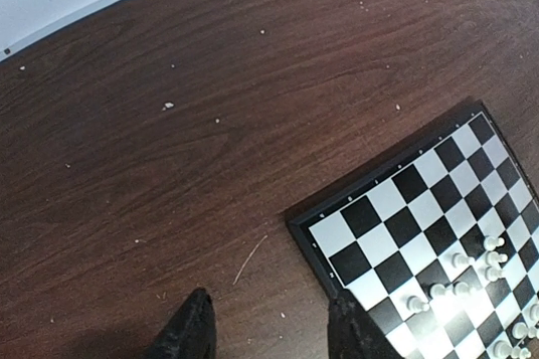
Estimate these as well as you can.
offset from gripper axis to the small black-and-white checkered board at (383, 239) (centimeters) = right 10.5, down 12.9
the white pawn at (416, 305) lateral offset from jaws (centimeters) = right 13.8
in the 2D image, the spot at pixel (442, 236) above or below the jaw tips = above
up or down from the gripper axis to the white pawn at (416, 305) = down
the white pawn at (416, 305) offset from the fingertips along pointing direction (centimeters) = 11.7
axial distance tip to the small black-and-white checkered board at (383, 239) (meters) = 0.164
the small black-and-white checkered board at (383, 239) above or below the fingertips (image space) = above
